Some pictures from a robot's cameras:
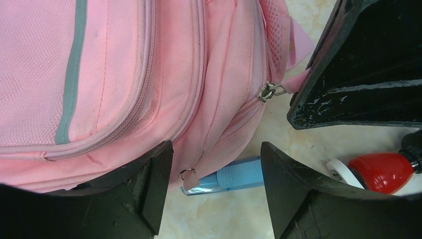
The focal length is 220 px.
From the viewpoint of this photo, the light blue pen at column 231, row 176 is 19.4 centimeters away.
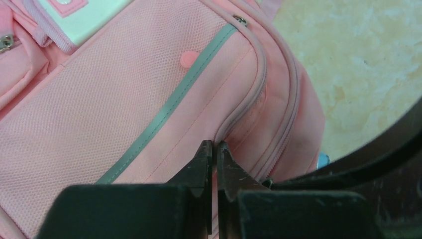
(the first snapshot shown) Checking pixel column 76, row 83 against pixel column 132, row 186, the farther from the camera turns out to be pixel column 76, row 83.
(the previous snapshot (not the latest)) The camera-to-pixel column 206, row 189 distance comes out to 19.8 centimeters.
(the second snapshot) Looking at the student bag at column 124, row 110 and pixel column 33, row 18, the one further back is pixel column 33, row 18.
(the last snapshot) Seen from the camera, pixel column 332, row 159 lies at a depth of 24.6 centimeters.
